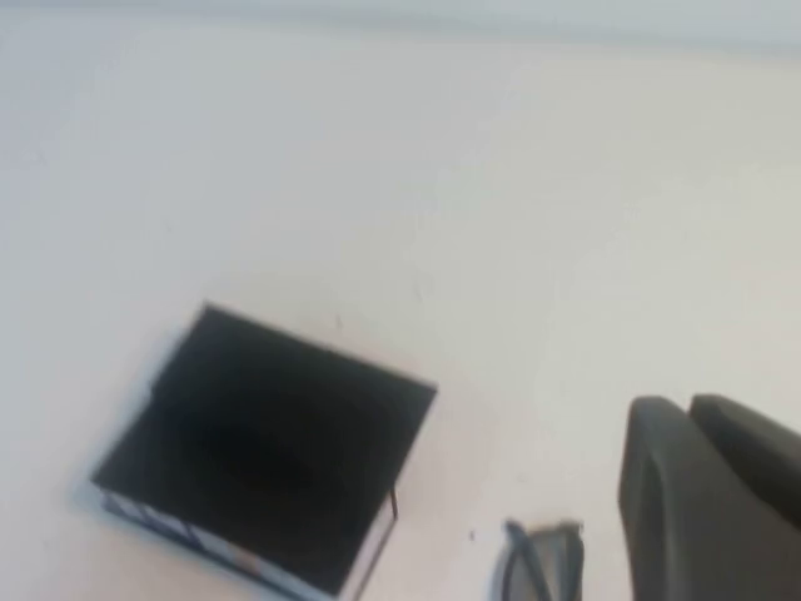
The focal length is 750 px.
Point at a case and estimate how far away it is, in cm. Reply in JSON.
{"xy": [269, 443], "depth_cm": 44.0}
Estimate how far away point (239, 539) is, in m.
0.41
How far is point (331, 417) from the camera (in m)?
0.45
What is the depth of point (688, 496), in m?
0.09
